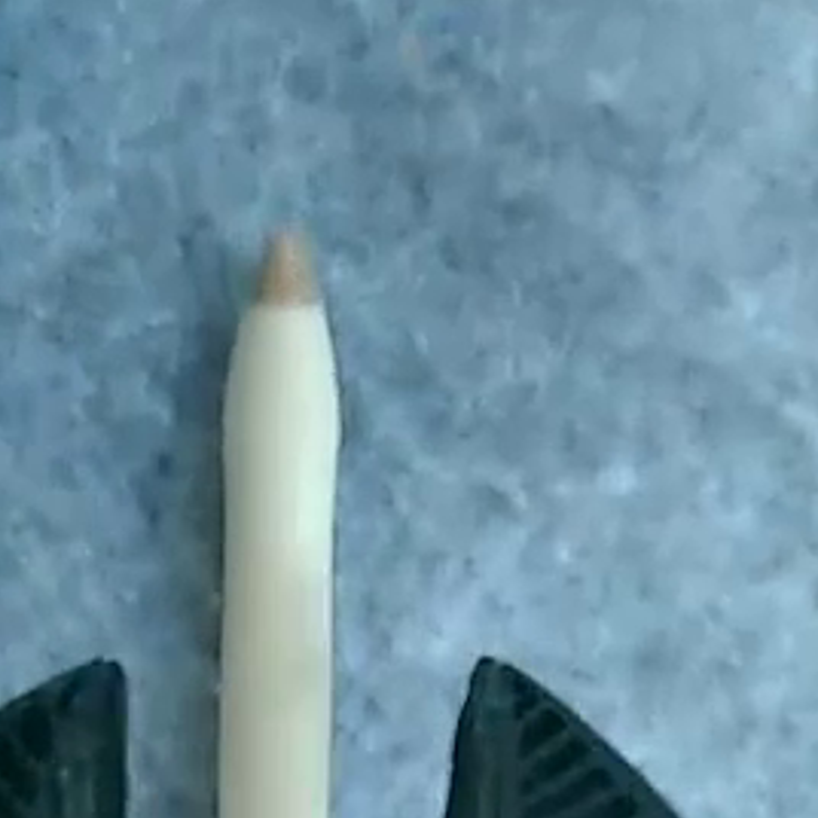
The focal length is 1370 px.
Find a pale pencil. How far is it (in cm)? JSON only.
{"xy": [276, 480], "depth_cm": 12.8}
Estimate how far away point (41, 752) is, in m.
0.11
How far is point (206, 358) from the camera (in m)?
0.13
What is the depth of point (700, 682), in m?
0.14
